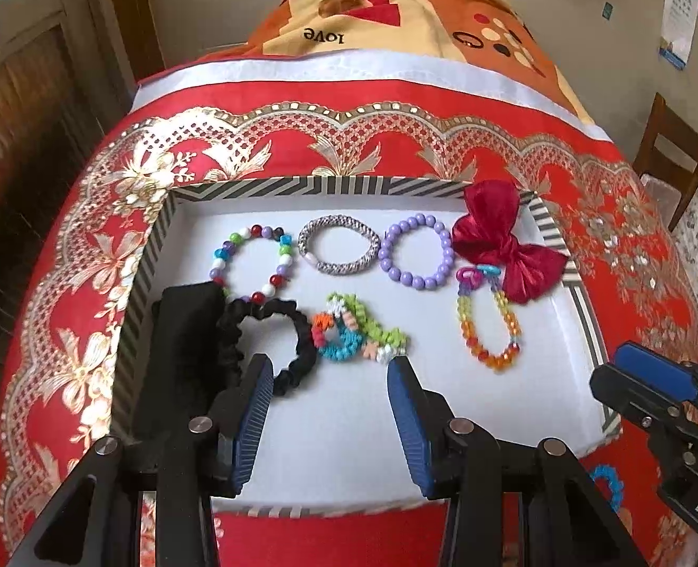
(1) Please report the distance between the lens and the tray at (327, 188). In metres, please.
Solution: 0.251
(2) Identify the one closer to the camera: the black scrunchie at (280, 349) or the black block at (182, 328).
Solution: black block
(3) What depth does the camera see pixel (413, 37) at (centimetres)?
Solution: 32.8
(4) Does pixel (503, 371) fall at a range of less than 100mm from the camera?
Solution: nope
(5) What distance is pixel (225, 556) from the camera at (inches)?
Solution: 5.2
